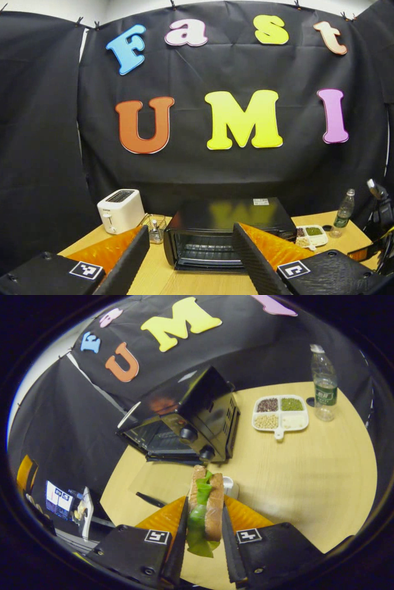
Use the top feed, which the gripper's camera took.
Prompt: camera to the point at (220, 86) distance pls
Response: about 0.78 m

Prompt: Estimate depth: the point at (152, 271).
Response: about 0.42 m

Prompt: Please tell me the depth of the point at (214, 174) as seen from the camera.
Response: about 0.80 m

